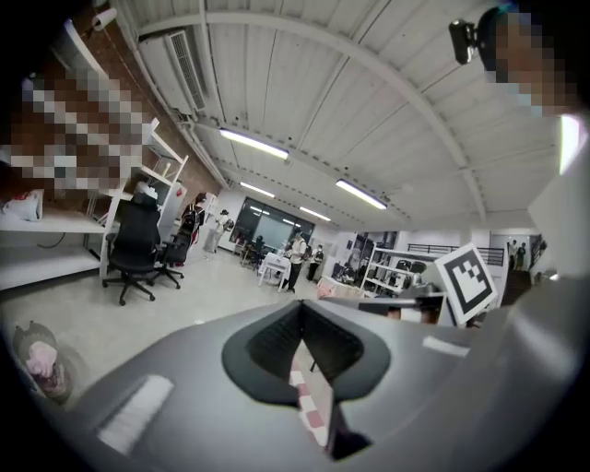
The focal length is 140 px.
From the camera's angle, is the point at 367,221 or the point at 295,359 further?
the point at 367,221

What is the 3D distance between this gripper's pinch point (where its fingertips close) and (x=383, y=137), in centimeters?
219.4

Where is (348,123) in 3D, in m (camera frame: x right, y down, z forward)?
(0.666, -1.451, 1.447)

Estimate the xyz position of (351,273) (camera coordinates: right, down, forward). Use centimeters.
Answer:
(131.9, 93.7, 318.4)

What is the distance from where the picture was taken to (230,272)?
320.2cm

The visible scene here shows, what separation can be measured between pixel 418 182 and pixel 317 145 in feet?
6.190

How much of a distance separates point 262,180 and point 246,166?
65.1 cm

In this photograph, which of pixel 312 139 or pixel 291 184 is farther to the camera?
pixel 291 184

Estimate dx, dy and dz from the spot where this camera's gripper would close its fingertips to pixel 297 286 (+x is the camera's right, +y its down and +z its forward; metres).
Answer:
(-0.011, 1.474, 3.861)

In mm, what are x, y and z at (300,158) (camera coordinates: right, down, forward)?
(48, -1396, 2327)

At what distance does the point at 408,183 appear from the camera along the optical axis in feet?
6.646

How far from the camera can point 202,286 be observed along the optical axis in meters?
2.019

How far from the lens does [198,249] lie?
375.0 cm

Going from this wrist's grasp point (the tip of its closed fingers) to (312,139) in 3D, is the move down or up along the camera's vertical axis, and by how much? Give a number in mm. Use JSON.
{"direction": "up", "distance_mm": 1595}

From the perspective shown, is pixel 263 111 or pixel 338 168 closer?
pixel 263 111

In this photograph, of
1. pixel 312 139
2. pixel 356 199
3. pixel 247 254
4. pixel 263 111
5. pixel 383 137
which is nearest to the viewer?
pixel 383 137

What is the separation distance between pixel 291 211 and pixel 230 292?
339.4 cm

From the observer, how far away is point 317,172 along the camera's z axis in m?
2.928

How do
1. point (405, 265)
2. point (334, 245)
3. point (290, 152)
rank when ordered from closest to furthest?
point (290, 152) → point (405, 265) → point (334, 245)

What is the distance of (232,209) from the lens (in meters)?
4.838

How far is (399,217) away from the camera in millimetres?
3016

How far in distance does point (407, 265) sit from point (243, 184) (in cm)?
511.8

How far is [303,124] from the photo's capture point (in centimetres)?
173.8

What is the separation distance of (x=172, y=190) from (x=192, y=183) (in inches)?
62.36

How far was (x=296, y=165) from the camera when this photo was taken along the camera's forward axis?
9.558 ft

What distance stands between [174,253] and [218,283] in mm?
1058

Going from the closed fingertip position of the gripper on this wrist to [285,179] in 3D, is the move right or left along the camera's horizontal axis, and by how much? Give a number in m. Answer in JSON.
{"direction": "left", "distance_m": 0.350}
